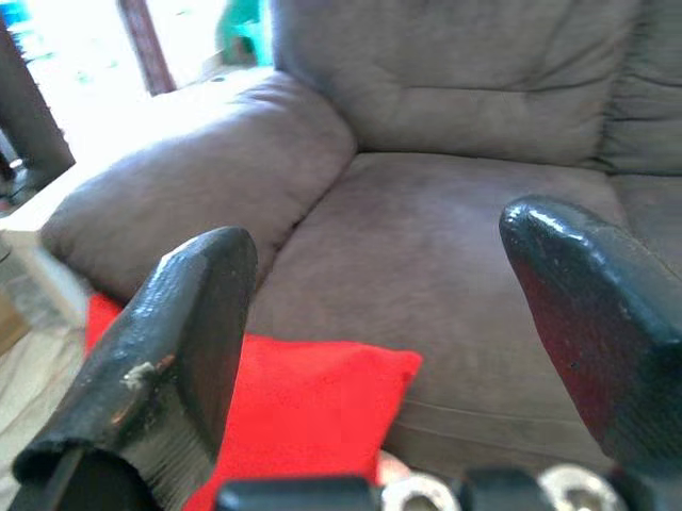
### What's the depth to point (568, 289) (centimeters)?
Roughly 7.5 centimeters from the viewpoint.

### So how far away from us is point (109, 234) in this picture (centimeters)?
I'd estimate 50.3 centimeters.

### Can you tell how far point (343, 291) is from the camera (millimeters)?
557 millimeters from the camera.

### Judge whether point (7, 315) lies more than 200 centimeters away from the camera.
Nope.

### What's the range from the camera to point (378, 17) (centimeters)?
Around 80.6 centimeters.

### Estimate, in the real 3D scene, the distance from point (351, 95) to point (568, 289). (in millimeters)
Straight line: 830 millimeters.

